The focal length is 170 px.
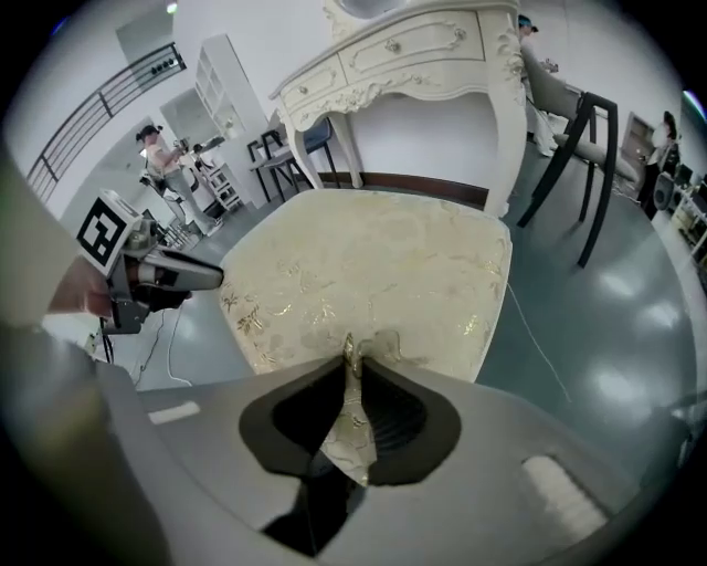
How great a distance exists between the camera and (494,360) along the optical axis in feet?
1.416

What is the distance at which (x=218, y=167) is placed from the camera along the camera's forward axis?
1482mm

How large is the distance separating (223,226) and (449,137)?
237.5 cm

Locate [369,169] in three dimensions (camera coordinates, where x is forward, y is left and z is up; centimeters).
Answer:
(106.0, -10.0, 77.3)

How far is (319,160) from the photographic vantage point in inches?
50.72

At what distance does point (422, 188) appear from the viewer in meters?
0.912

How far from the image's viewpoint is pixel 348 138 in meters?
0.900

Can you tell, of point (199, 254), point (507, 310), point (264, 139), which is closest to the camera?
point (507, 310)

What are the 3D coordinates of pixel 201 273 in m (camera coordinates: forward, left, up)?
(0.167, 0.193, 0.007)

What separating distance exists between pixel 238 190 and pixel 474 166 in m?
2.408

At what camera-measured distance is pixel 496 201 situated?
35.9 cm

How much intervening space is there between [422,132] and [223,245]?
1.816m

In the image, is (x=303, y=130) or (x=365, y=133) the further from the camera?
(x=365, y=133)

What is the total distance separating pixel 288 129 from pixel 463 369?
1.072m

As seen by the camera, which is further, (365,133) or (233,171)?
(233,171)

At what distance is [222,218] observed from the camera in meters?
1.926

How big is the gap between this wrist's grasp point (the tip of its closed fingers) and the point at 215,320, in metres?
1.111

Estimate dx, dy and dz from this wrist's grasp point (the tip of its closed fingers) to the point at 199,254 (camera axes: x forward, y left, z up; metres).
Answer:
(1.408, 1.792, 0.334)

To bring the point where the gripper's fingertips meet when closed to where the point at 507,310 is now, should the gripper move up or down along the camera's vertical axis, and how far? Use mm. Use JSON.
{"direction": "down", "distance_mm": 63}

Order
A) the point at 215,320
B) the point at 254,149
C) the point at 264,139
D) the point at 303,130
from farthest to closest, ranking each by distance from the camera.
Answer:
the point at 254,149, the point at 264,139, the point at 215,320, the point at 303,130

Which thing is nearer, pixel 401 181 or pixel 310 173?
pixel 310 173

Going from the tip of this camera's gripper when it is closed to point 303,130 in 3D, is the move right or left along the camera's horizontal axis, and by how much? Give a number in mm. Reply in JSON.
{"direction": "left", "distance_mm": 225}

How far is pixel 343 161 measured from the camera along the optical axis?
44.10 inches

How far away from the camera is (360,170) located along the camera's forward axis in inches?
43.91

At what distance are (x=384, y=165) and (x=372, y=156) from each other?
103 mm

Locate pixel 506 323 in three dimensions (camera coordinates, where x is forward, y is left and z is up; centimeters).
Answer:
(47.5, -54.7, -16.0)

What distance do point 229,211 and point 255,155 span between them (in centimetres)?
111.3
